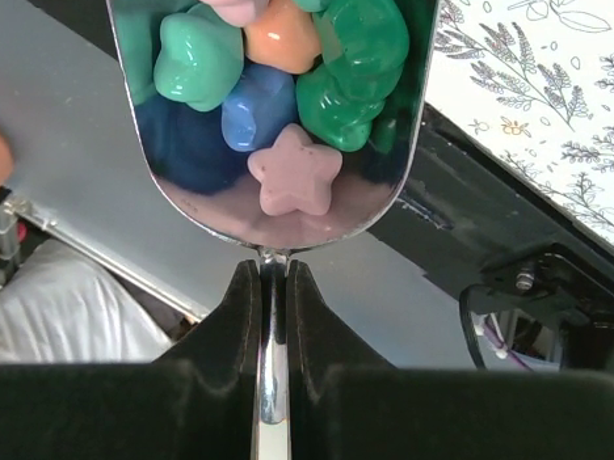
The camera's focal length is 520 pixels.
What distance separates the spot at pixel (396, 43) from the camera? 3.9 inches
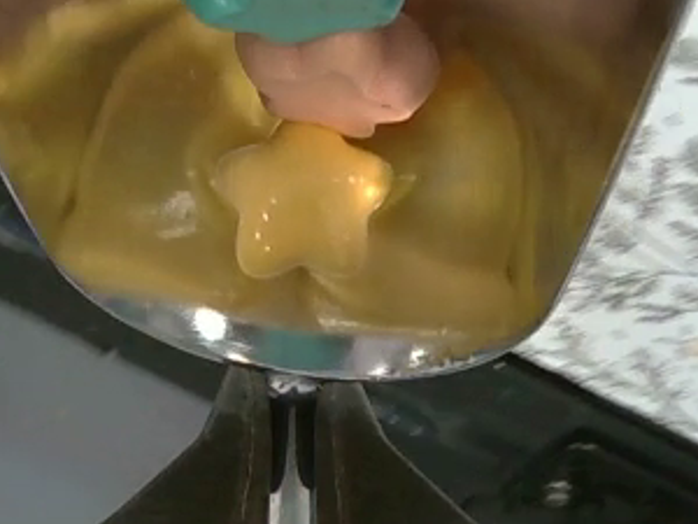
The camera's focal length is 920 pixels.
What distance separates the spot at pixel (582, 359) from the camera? 14.4 inches
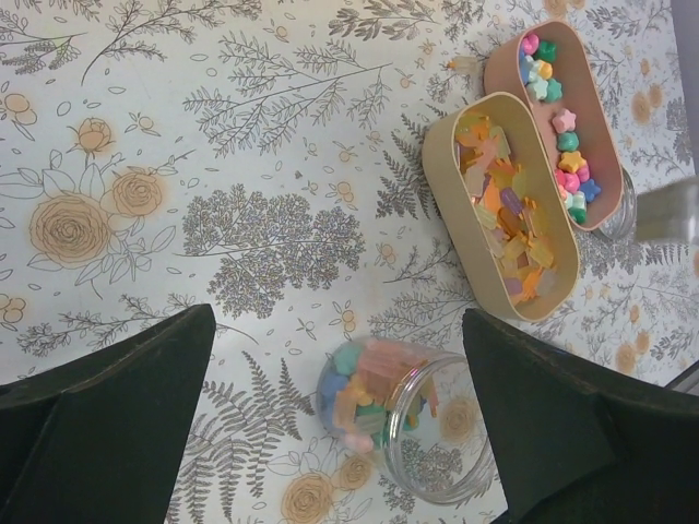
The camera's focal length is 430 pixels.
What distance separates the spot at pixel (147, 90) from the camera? 10.2 inches
